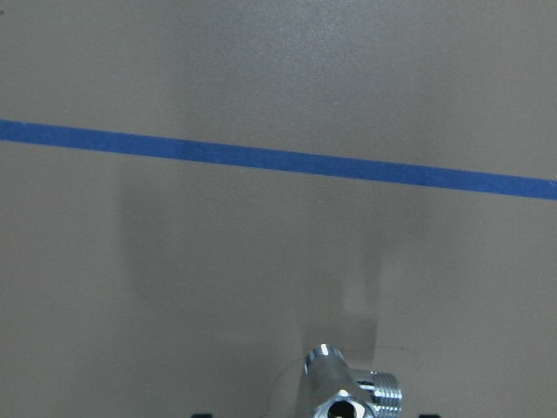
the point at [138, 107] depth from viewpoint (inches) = 7.9
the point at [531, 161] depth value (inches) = 8.2
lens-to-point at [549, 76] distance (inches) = 8.1
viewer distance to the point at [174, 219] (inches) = 8.0
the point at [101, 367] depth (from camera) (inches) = 8.0
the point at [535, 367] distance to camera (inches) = 8.4
